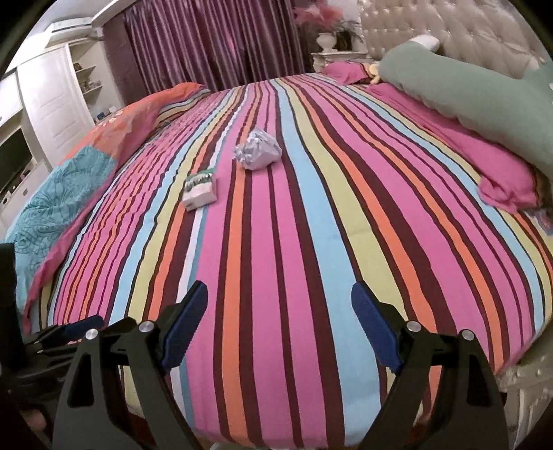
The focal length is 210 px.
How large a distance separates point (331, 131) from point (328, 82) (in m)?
0.64

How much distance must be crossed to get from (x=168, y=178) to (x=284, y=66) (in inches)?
102.57

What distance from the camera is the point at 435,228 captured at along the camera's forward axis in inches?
8.03

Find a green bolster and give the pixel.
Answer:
(467, 93)

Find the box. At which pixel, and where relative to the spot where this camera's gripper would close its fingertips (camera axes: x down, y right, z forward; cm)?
(199, 189), offset (-9.1, -12.4, 17.3)

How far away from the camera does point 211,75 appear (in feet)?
6.95

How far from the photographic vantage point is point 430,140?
1.119 ft

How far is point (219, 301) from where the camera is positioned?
19.8cm

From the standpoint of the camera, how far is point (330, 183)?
29.0 centimetres

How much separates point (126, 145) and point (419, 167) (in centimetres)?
86.7

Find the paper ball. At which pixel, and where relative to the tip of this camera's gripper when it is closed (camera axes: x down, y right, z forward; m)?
[258, 152], offset (-0.152, -0.037, 0.190)

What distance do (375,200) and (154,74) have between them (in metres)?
3.23

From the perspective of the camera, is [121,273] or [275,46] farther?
[275,46]

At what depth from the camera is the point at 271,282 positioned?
0.670 ft

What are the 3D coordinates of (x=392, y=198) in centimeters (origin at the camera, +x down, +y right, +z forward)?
(-3.7, 14.6, 25.0)

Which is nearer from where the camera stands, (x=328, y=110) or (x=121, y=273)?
(x=121, y=273)

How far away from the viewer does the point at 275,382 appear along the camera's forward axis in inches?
5.47

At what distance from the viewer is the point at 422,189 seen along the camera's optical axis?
24.9cm

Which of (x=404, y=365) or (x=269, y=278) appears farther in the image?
(x=269, y=278)

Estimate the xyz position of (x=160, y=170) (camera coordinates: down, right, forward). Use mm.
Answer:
(-139, -301, 454)
